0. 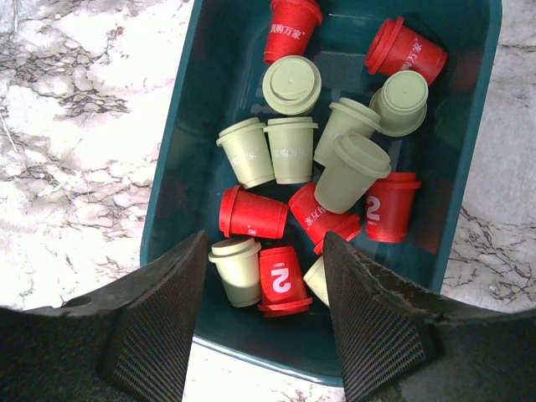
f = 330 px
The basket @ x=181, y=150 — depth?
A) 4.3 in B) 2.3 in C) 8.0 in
C

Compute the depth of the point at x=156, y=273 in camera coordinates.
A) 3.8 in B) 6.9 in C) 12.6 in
A

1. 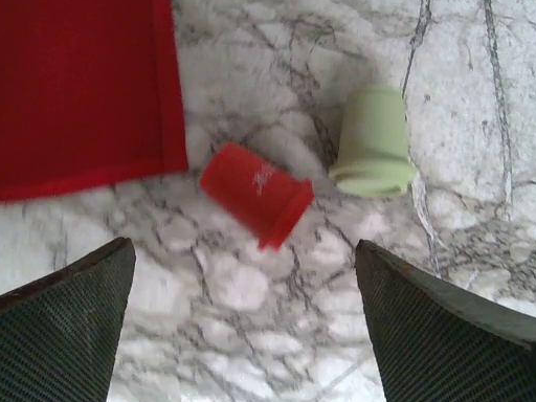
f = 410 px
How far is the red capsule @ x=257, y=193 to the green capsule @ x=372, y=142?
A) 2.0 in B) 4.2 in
A

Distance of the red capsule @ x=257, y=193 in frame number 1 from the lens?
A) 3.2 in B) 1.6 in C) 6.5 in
C

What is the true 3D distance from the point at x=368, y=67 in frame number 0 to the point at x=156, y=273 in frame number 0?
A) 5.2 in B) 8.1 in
B

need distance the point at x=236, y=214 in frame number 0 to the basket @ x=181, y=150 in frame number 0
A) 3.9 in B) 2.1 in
B

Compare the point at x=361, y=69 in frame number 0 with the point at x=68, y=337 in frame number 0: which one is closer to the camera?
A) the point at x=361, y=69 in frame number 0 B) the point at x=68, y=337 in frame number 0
B

